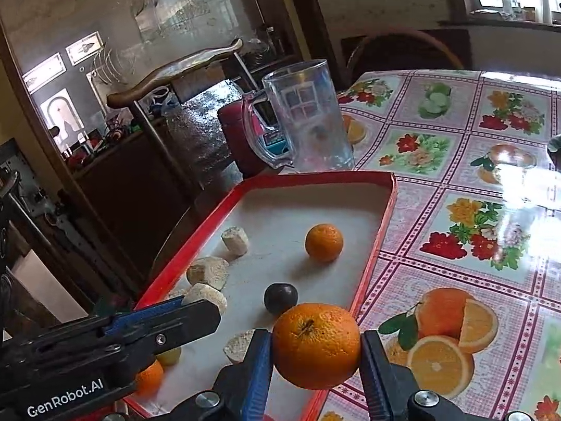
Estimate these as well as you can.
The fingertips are 89 mm off the tabletop.
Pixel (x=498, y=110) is 31 mm above the tabletop.
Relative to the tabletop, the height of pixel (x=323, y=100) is 103 mm.
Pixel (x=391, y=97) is 45 mm above the tabletop.
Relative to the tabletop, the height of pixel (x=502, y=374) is 0 mm.
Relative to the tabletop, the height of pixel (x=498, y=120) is 23 mm.
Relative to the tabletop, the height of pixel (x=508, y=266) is 0 mm.
